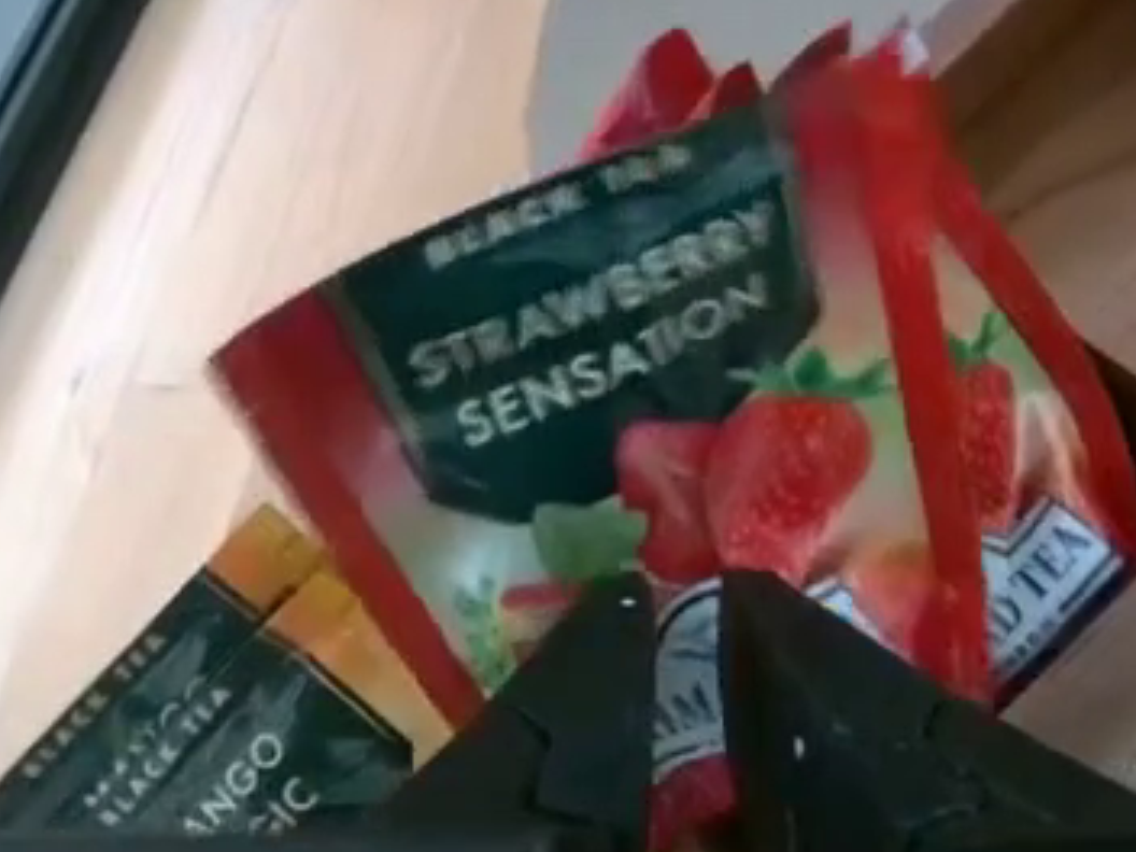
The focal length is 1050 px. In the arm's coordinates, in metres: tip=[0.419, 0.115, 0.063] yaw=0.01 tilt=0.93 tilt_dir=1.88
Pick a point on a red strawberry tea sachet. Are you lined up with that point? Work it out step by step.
Red strawberry tea sachet: at (663, 405)
Going straight down, the gripper lands at: (673, 595)
Error right in the picture ≈ 0.003 m
Error up in the picture ≈ 0.015 m
Picture right, in the arm's axes = (cos(yaw), sin(yaw)) = (cos(0.01), sin(0.01)) = (1.000, 0.010)
Picture up, in the arm's axes = (-sin(yaw), cos(yaw)) = (-0.010, 1.000)
Move = error right * picture right + error up * picture up = 0.003 * (1.000, 0.010) + 0.015 * (-0.010, 1.000) = (0.003, 0.015) m
Goal = tip + move = (0.419, 0.115) + (0.003, 0.015) = (0.422, 0.130) m
Distance to move = sqrt(0.003^2 + 0.015^2) = 0.015 m
Lined up (within 0.02 m)? 0.015 < 0.02, so yes
